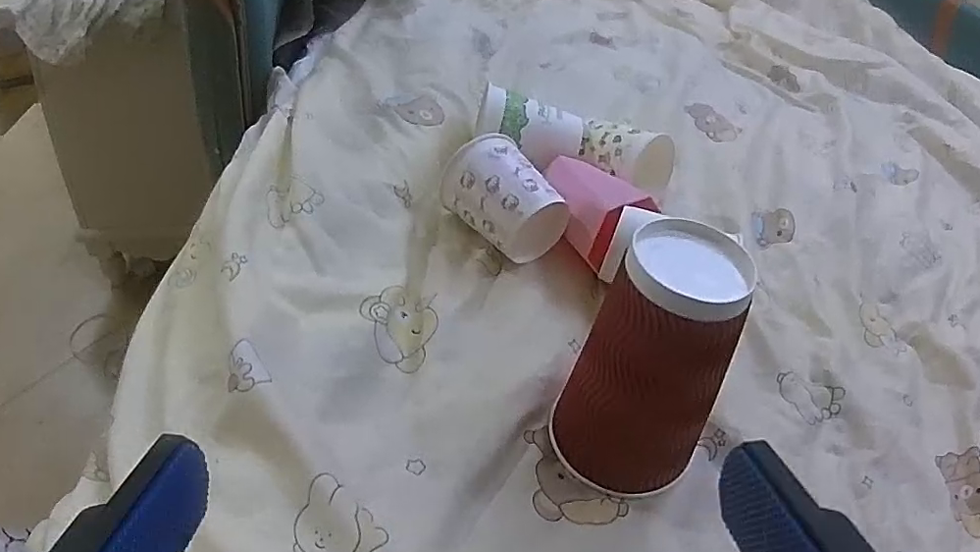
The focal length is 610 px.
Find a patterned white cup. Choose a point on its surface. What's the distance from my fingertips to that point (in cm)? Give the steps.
Where the fingertips would meet: at (460, 428), depth ≈ 13.1 cm
Patterned white cup: at (493, 187), depth ≈ 39.5 cm
Ahead = object depth − fingertip depth = 39.5 − 13.1 = 26.4 cm
Right of the fingertips ≈ 2.1 cm
Down from the fingertips ≈ -8.9 cm
Straight-line distance = √(ahead² + right² + down²) = √(26.4² + 2.1² + (-8.9)²) = 27.9 cm
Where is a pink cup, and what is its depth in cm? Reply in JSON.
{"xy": [596, 200], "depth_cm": 39.6}
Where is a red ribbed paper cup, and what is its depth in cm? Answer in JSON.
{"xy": [635, 404], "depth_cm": 26.3}
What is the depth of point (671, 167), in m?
0.488
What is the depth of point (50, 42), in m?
0.636
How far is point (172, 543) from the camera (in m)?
0.088
